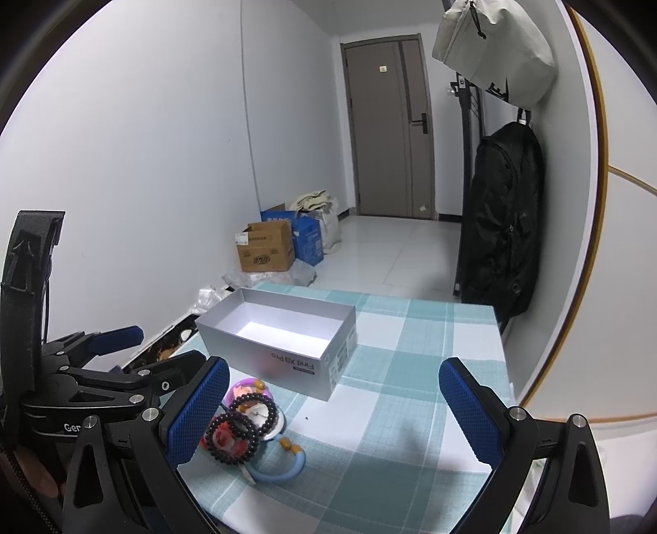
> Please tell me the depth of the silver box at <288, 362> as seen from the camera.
0.24m
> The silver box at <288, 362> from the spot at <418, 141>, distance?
2.47m
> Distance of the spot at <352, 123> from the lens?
2.21m
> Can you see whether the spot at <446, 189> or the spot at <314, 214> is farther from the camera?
the spot at <446, 189>
